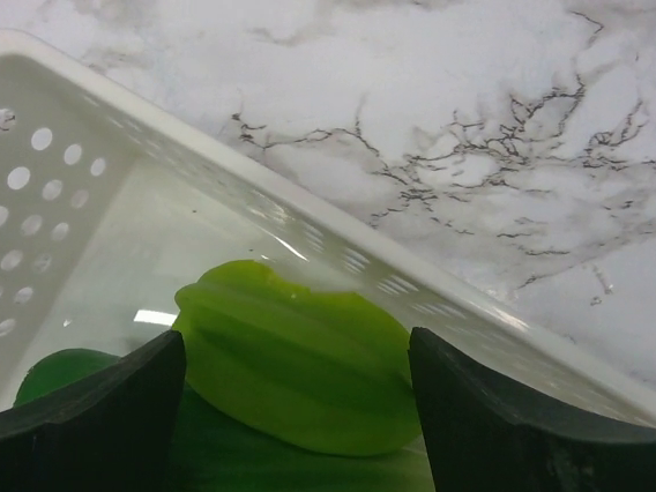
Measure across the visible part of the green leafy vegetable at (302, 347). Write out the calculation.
Actual size ~ 4.7 cm
Edges: (275, 436), (320, 293)
Size in pixels = sqrt((320 - 275)**2 + (436 - 293)**2) = 150 px
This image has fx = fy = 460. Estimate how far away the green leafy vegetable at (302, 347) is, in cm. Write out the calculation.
Distance from the camera = focal length * actual size / size in pixels = 460 * 4.7 / 150 = 14.4 cm
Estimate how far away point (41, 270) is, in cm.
18.6
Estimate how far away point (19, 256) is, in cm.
17.0
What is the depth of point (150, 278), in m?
0.198
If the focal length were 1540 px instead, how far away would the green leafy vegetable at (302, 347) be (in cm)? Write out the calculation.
Distance from the camera = focal length * actual size / size in pixels = 1540 * 4.7 / 150 = 48.3 cm
